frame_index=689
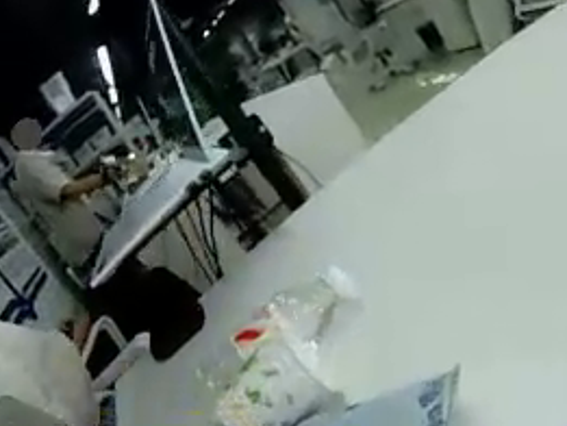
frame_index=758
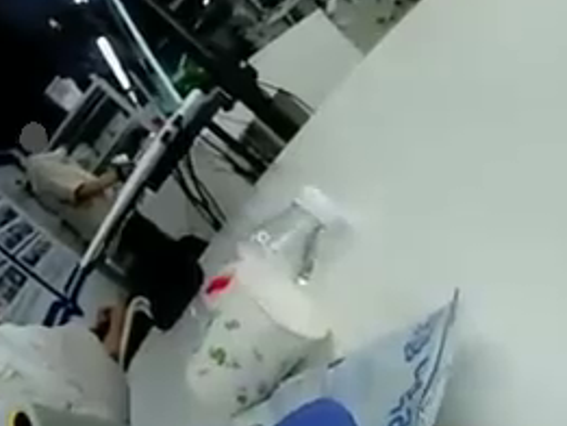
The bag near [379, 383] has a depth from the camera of 17.2 cm.
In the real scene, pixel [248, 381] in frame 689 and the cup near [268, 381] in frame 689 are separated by 1.8 cm, point to point.
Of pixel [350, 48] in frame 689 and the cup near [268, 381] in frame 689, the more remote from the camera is pixel [350, 48] in frame 689.
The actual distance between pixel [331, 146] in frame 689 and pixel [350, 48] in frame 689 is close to 294.5 cm.
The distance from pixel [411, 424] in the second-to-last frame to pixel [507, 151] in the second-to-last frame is 35.6 cm.
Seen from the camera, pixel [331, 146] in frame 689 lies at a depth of 215.2 cm.
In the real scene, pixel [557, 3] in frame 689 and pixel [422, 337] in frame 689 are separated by 273.4 cm, point to point.
